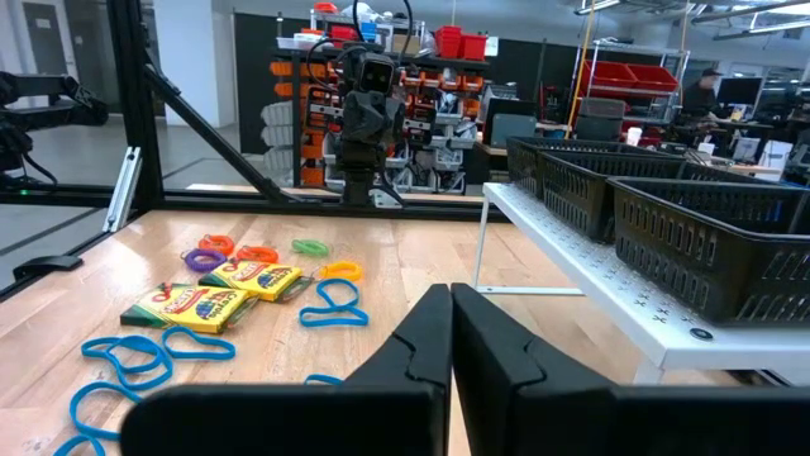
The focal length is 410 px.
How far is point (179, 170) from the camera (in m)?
3.269
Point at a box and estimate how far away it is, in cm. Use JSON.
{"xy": [257, 278], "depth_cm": 48.0}
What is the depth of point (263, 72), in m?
3.919
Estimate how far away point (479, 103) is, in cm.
230.4
